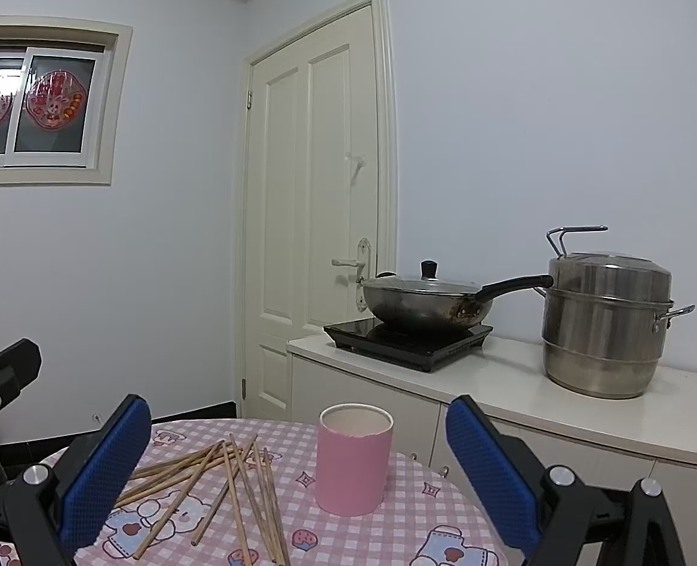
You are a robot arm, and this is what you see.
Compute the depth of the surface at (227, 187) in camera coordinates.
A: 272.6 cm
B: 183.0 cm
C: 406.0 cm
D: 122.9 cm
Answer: B
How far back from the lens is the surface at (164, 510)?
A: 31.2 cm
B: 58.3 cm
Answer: A
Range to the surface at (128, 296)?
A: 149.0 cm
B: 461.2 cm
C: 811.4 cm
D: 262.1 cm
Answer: A
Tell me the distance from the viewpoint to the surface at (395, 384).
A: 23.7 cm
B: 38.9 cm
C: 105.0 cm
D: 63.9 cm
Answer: D
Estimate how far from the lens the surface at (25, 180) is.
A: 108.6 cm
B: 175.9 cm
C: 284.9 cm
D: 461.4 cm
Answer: A
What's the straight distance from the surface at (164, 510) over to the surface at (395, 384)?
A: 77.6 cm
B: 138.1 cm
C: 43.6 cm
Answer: C
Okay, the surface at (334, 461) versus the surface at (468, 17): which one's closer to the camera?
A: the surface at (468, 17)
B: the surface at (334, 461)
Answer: B
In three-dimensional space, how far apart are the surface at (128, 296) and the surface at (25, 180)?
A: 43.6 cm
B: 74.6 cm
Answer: B
